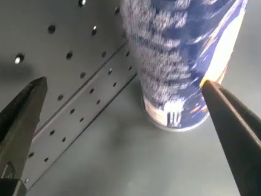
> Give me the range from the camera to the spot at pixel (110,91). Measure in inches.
Depth: 8 in.
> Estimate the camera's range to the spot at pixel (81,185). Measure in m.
The depth is 0.18 m.
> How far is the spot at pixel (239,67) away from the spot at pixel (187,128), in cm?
~9 cm
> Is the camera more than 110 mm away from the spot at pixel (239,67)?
yes
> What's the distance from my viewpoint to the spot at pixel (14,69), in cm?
Around 11 cm.
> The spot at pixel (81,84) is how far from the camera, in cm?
16 cm or so.
